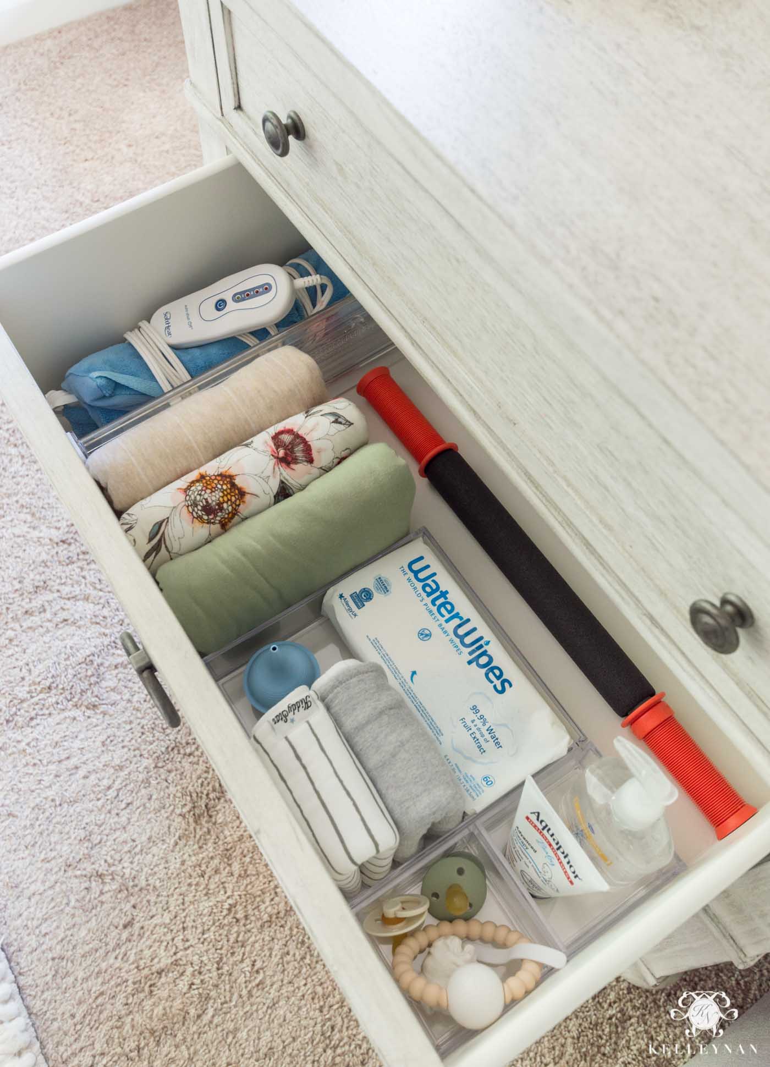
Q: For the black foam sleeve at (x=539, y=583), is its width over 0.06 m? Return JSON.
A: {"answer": false}
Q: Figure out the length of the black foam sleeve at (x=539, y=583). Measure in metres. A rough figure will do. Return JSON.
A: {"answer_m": 0.24}
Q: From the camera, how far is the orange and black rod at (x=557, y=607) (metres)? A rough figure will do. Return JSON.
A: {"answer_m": 0.96}
